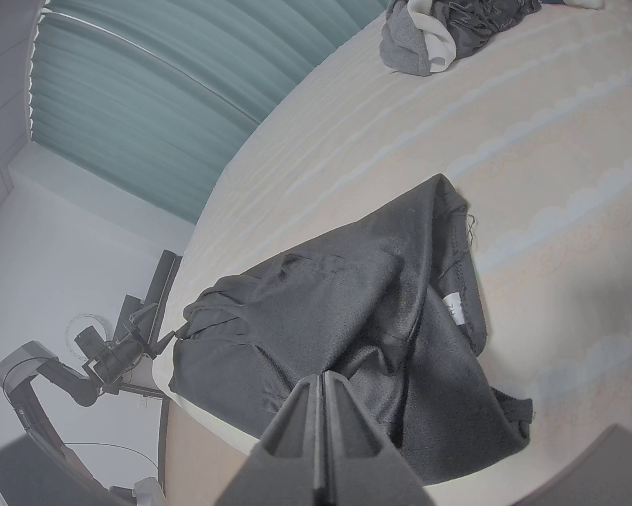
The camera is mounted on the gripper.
Does the spot at (278, 297) lie farther from the camera than the spot at (175, 237)? Yes or no? No
Judging by depth only, is the spot at (158, 128) nearer to the viewer than the spot at (373, 236)? Yes or no? No
Measure the spot at (373, 236) to the spot at (142, 398), straight line. Roughly is fine. Don't use digits. Two hundred eighty-seven centimetres
Determine whether the spot at (319, 221) is positioned farther from the camera than the spot at (258, 110). Yes or no? No
I want to know how far the spot at (158, 128) is from the spot at (319, 221). Roughly is fine. Don't use digits. Two hundred eight centimetres
Please report the distance between the lens and the spot at (142, 398). Roughly is fine. Don't use digits. One hundred fifty-seven centimetres
